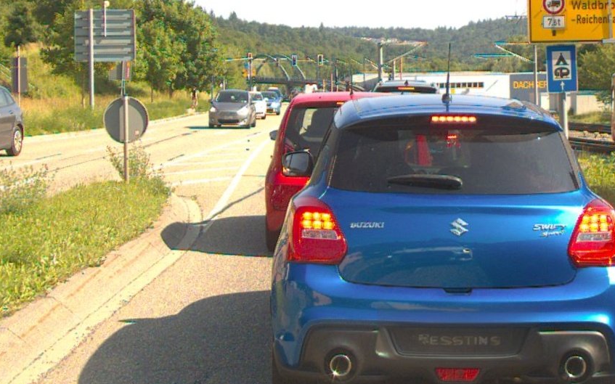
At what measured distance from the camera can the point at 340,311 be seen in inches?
206

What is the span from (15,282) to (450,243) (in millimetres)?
4109

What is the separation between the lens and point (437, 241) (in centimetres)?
519

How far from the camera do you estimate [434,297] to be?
5.23 meters

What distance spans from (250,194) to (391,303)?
12.2 m

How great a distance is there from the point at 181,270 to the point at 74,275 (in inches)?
58.6

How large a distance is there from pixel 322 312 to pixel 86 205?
7633mm

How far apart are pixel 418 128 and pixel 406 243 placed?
0.57 metres

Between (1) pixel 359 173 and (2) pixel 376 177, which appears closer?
(2) pixel 376 177

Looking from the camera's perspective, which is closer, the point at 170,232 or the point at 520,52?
the point at 170,232

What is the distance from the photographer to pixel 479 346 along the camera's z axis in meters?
5.16

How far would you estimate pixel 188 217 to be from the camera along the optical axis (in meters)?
13.8

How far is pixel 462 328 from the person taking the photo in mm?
5245

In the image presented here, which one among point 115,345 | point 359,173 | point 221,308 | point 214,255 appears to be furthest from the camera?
point 214,255

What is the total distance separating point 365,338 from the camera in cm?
526

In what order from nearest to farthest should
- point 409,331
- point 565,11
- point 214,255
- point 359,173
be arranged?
1. point 409,331
2. point 359,173
3. point 214,255
4. point 565,11

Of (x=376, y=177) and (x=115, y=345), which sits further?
(x=115, y=345)

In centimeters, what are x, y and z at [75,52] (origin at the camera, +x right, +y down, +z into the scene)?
(-1185, -680, 6014)

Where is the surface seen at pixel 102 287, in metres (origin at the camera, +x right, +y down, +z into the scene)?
(-1.52, 0.66, 8.85)

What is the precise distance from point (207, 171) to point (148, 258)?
1091 centimetres

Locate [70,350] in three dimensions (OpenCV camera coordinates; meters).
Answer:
(-1.38, 0.88, 7.02)

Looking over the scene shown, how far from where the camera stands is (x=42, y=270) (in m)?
8.72

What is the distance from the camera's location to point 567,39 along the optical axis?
18938mm
